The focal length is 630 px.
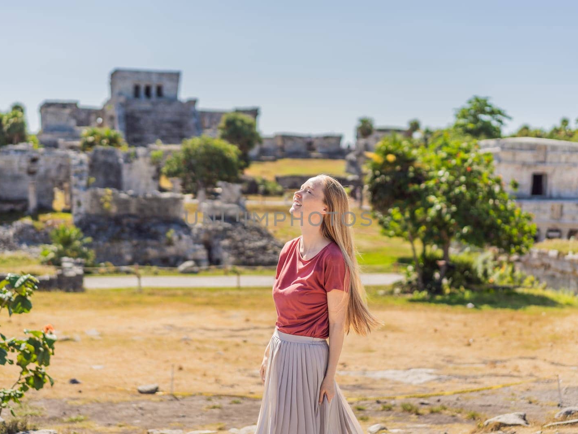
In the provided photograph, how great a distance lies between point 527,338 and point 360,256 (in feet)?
24.8

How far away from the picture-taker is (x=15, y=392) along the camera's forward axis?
5.68m

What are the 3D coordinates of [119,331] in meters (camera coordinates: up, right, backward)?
(-2.07, -3.07, -11.33)

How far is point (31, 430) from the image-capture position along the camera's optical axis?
5.58m

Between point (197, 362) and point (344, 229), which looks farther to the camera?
point (197, 362)

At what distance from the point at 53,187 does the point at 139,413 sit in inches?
818

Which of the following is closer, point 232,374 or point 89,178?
point 232,374

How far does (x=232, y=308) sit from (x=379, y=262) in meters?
11.1

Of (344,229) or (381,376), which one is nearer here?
(344,229)

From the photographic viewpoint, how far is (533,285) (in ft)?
57.6

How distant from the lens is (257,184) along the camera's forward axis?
146 feet

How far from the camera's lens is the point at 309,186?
13.3 feet

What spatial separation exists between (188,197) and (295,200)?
32.3 m

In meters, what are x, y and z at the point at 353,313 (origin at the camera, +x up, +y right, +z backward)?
(-0.64, 0.43, -4.20)

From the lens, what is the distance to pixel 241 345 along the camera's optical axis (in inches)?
418

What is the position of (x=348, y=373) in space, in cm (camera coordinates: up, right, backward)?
(-221, 84, -892)

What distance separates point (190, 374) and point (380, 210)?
10.2 meters

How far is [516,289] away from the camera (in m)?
16.6

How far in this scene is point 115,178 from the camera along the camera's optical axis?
2874 cm

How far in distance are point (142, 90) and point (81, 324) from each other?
41526 millimetres

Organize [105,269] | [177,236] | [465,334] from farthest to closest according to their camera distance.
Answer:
1. [177,236]
2. [105,269]
3. [465,334]

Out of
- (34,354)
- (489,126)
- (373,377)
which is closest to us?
(34,354)

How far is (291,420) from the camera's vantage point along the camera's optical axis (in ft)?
13.2
